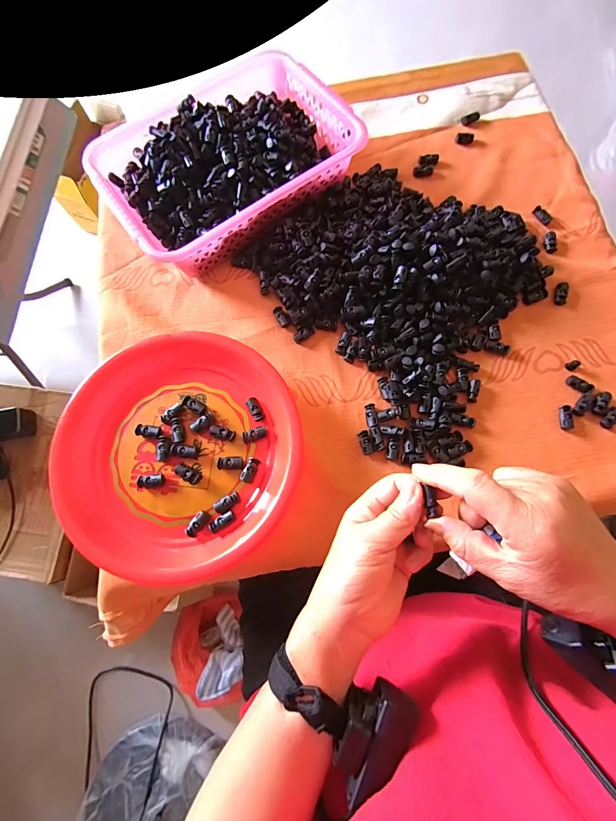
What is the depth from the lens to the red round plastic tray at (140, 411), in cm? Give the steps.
Opposite edges: (175, 334), (175, 588)
True span across the view ≈ 27.9 cm
Apparent span = 588 − 334 = 254 px
Focal length ≈ 340 px
Distance from the camera = focal length × true span ÷ apparent span = 340 × 27.9 ÷ 254 = 37.3 cm
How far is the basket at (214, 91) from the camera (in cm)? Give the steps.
Opposite edges: (122, 226), (326, 85)
True span across the view ≈ 32.3 cm
Apparent span = √((326 − 122)² + (226 − 85)²) = 248 px
Distance from the camera = focal length × true span ÷ apparent span = 340 × 32.3 ÷ 248 = 44.3 cm
